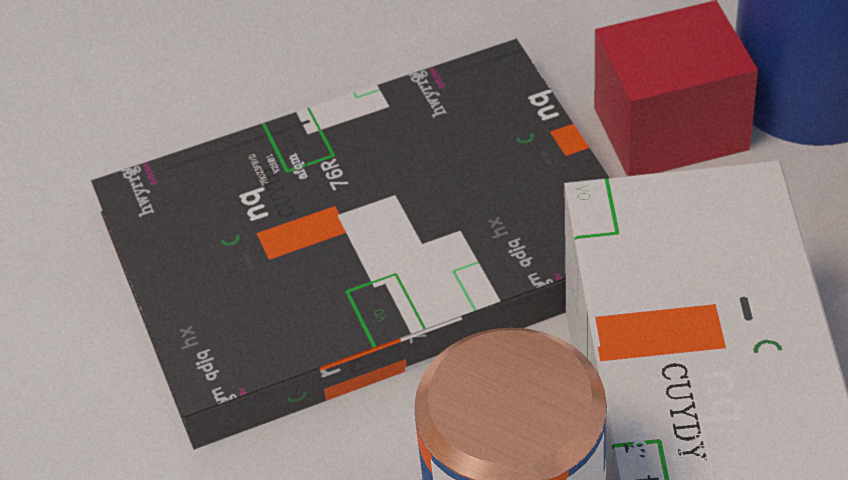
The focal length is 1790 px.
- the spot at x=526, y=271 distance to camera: 668 mm.
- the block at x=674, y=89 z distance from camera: 689 mm.
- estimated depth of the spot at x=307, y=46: 786 mm.
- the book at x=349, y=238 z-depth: 685 mm.
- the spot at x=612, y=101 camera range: 715 mm.
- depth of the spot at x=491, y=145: 712 mm.
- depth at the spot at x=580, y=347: 628 mm.
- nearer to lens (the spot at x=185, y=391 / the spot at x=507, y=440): The spot at x=507, y=440.
